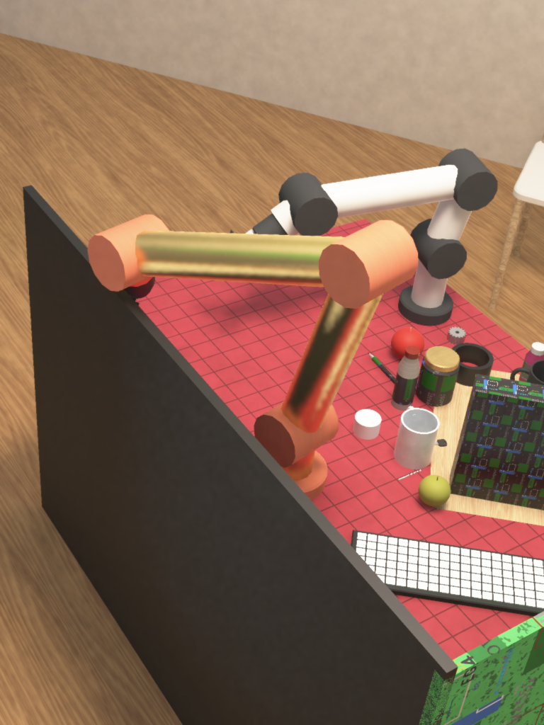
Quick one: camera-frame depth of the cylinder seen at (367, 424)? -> Approx. 2.26 metres.
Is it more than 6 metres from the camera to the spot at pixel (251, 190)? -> No.
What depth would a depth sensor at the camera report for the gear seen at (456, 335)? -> Approx. 2.55 metres.
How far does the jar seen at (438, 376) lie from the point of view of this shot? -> Approx. 2.32 metres.
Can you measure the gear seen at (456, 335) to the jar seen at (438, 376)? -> Approx. 0.26 metres.
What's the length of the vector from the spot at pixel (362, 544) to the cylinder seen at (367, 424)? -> Approx. 0.31 metres.
